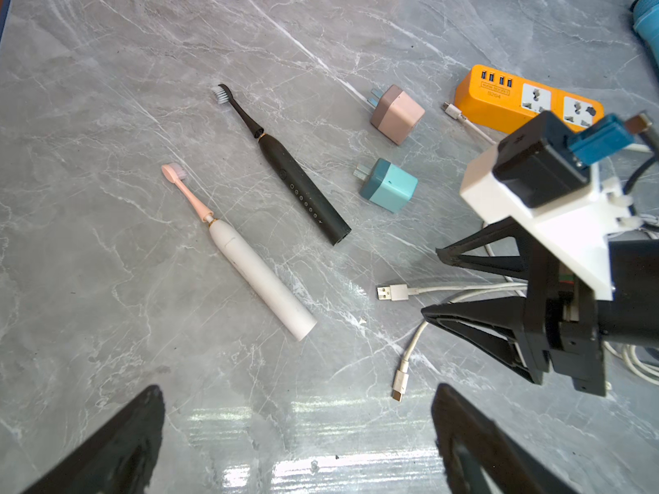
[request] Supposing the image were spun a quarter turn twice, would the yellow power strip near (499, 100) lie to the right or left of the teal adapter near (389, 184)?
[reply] Left
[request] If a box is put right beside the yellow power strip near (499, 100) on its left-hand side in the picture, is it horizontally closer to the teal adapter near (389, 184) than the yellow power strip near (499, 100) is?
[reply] Yes
